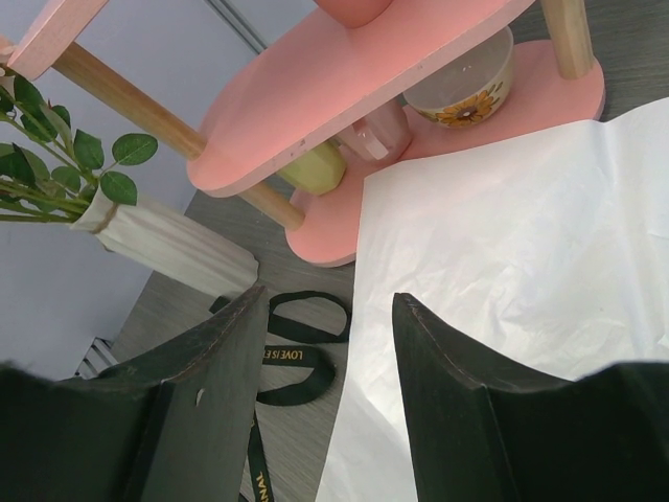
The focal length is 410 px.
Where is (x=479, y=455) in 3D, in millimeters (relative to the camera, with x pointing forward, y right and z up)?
(61, 22, -31)

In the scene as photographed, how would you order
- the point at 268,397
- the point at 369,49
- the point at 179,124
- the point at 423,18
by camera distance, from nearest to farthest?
the point at 423,18 < the point at 369,49 < the point at 179,124 < the point at 268,397

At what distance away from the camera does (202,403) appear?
3.04 inches

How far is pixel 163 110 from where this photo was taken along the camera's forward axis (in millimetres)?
397

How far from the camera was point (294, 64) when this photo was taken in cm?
39.1

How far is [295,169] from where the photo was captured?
1.578 feet

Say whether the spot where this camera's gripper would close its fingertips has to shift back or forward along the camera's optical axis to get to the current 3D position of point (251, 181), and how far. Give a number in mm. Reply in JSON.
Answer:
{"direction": "forward", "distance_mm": 214}

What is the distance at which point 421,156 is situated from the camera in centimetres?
46.7

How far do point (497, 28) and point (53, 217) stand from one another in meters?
0.456

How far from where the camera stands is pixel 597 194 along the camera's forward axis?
1.163 ft

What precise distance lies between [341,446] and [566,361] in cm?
20.3

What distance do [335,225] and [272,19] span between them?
0.575m

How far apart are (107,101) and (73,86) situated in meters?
0.450

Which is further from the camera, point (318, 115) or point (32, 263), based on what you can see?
point (32, 263)

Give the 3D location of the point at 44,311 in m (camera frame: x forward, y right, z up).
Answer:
(0.745, -0.537, -0.111)

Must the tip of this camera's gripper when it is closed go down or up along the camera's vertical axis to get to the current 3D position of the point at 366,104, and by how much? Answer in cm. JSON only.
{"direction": "up", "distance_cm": 12.9}

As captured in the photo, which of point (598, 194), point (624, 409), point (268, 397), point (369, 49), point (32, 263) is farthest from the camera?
point (32, 263)

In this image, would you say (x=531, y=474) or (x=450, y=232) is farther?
(x=450, y=232)

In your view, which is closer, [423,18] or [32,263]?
[423,18]

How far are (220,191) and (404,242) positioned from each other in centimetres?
19.4

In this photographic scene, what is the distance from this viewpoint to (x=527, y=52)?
0.440 metres

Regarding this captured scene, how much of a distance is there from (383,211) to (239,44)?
0.666m

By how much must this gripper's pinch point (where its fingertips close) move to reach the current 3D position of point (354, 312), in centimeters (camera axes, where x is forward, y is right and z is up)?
(29.2, 2.3, -4.8)

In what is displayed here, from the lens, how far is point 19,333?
72.5cm

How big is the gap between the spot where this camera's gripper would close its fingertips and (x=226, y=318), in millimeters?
48

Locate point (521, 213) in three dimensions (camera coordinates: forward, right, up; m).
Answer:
(0.380, 0.173, 0.034)

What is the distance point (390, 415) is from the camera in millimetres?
382
